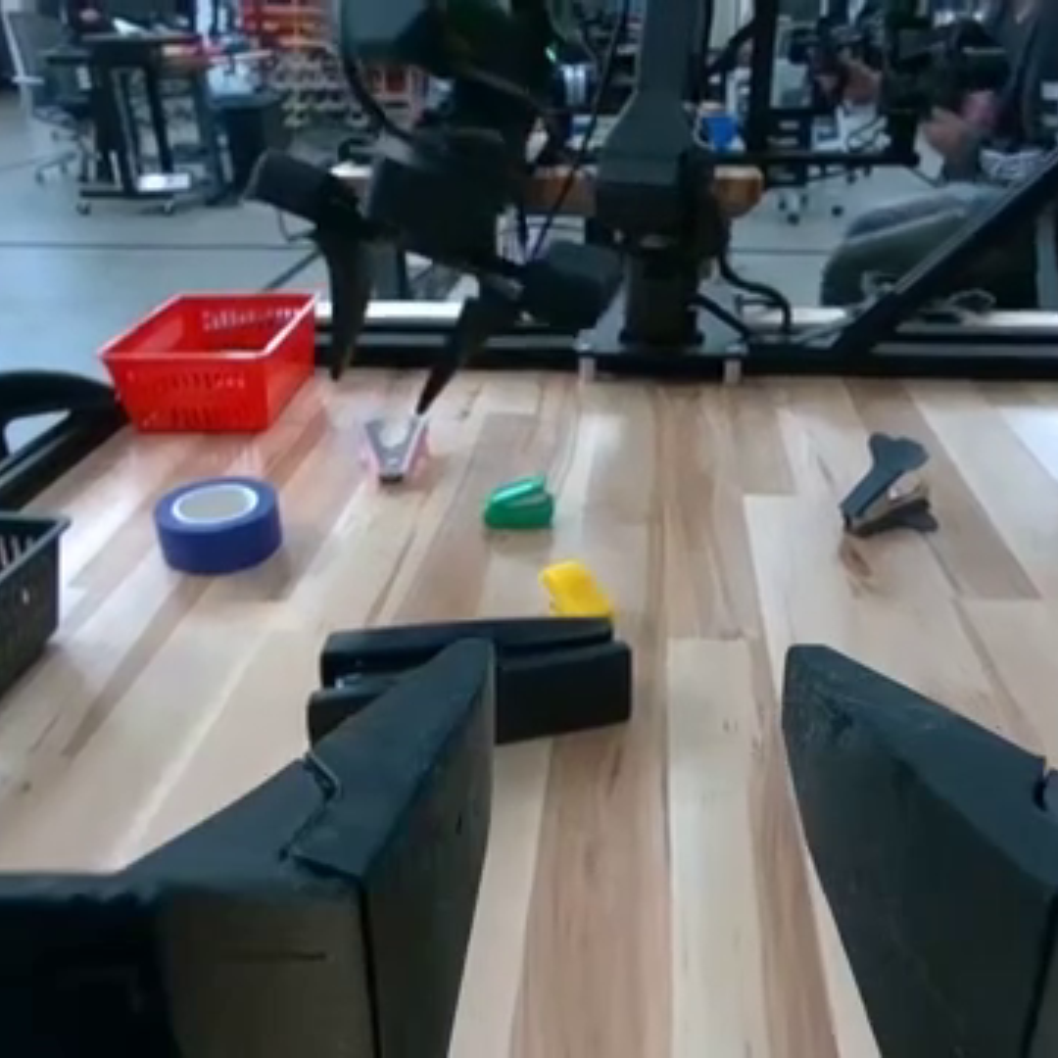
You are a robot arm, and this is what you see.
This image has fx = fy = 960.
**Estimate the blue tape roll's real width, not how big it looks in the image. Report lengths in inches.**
It measures about 2.3 in.

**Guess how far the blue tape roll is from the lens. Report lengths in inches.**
19.0 in.

